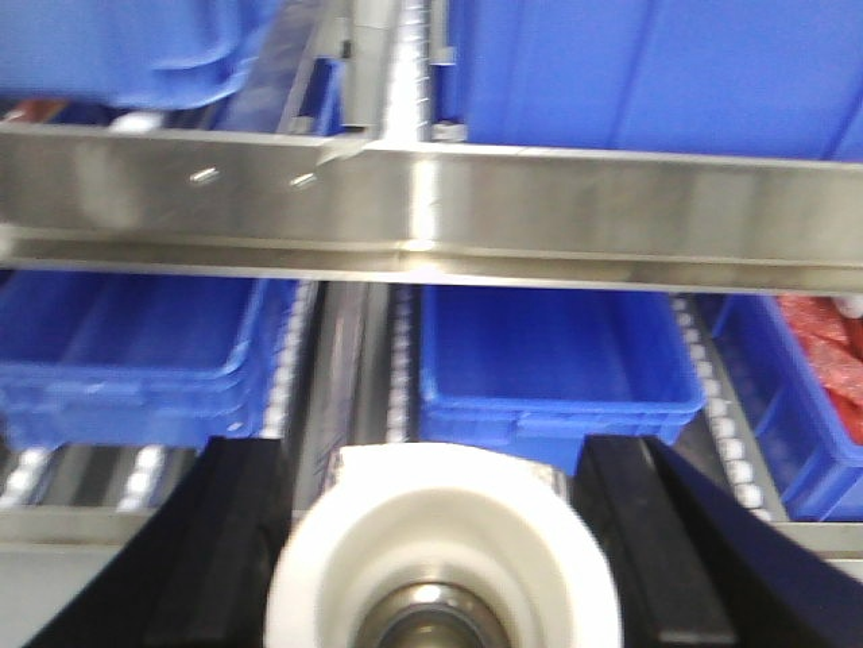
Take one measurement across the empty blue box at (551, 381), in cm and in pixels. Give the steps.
Actual size ≈ 34.1 cm
Edges: (419, 377), (699, 386)
Apparent size = √((699 - 419)² + (386 - 377)²) = 280 px
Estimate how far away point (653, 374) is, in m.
0.902
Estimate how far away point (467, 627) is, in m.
0.101
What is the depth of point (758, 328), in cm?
90.9
